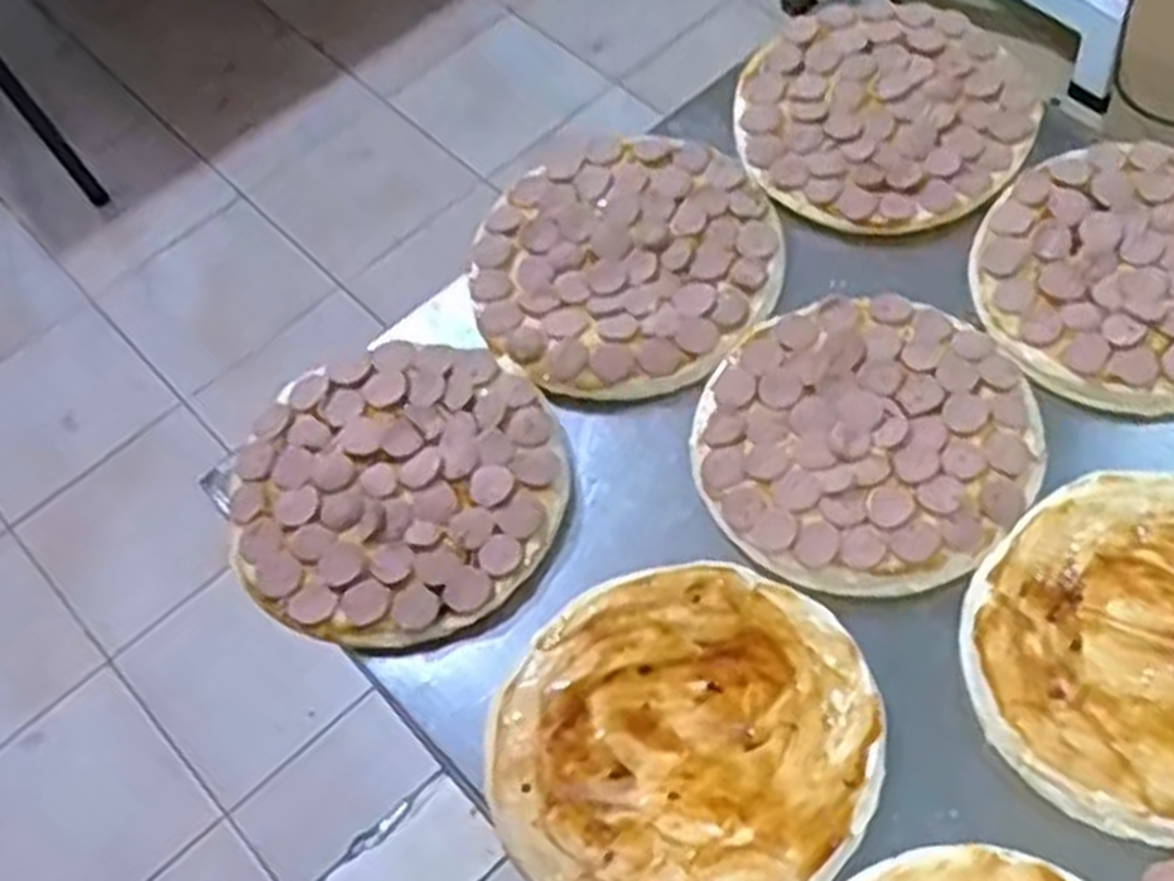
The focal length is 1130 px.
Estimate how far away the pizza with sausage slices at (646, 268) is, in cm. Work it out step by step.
Endpoints: (469, 268), (785, 268)
Actual size ≈ 21.2 cm
Size in the image = 785 − 469 = 316 px
Depth = focal length × actual size / size in the image = 1130 × 21.2 / 316 = 75.8 cm
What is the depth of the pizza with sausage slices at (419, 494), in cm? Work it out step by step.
Endpoints: (227, 499), (571, 499)
Actual size ≈ 20.9 cm
Size in the image = 571 − 227 = 344 px
Depth = focal length × actual size / size in the image = 1130 × 20.9 / 344 = 68.7 cm
